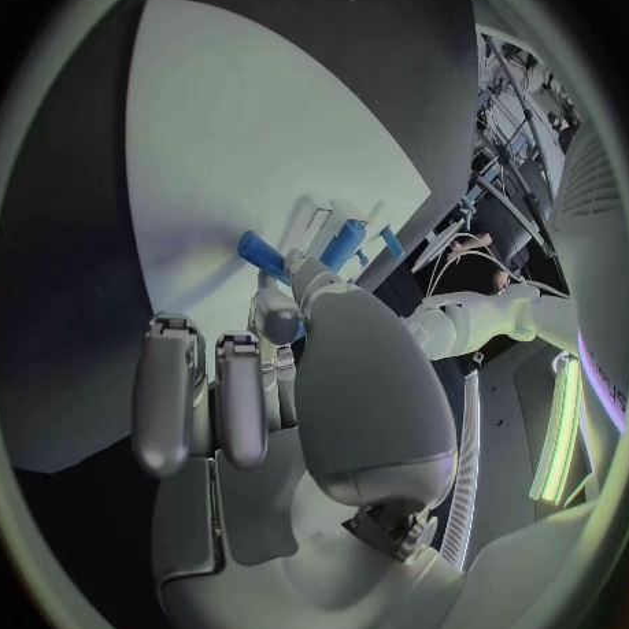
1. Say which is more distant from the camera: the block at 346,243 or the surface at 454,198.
the surface at 454,198
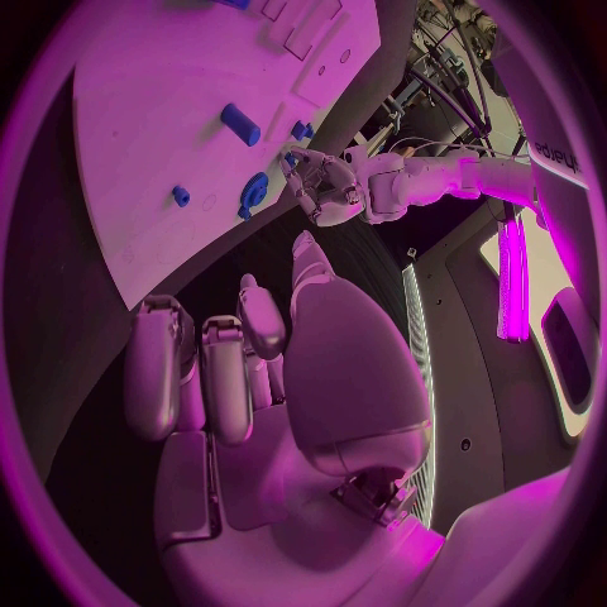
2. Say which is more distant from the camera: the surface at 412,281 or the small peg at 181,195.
the surface at 412,281
